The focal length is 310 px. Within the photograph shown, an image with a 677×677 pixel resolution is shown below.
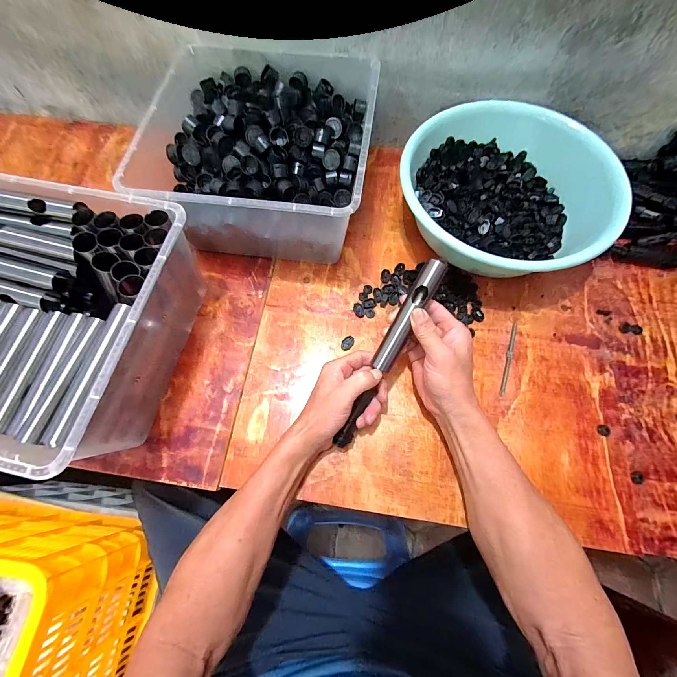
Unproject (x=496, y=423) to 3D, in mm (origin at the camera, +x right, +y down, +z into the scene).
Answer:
(206, 111, 401)

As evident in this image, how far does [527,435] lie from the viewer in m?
0.396

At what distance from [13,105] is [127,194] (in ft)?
1.804

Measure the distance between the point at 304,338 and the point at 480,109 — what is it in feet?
1.463

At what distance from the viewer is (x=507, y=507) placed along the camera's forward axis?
0.314 metres

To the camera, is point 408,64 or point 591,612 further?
point 408,64

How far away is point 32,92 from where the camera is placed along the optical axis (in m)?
0.585

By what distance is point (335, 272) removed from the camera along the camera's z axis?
0.487 metres

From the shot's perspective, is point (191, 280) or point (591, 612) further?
point (191, 280)

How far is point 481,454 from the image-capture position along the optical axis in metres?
0.329

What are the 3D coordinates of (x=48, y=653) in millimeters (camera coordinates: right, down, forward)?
(-387, 421, 411)

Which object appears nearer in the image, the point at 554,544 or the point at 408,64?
the point at 554,544

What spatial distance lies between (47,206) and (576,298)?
713 millimetres

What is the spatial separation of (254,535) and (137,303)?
0.889ft

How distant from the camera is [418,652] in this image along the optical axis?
1.327 feet

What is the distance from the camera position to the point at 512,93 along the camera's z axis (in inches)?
18.66

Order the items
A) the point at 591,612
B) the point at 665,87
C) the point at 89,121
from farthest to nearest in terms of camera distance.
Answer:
the point at 89,121 → the point at 665,87 → the point at 591,612

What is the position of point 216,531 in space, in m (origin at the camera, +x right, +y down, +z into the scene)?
(-0.128, 0.202, 0.321)

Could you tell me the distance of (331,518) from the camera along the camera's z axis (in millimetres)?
863

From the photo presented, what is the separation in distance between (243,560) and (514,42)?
72.3 cm

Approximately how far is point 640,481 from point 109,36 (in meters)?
0.972

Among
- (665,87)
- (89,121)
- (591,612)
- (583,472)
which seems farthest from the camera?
(89,121)

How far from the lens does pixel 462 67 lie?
0.451m
